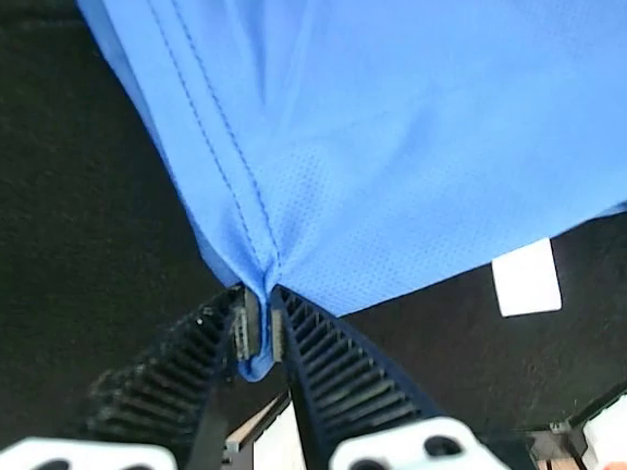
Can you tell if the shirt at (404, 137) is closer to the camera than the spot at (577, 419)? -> Yep.
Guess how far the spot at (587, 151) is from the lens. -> 19.4 centimeters.
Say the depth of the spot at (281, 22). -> 17.2 centimeters.
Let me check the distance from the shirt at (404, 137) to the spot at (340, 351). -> 10.5 centimeters.
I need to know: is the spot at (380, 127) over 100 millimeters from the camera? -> Yep.
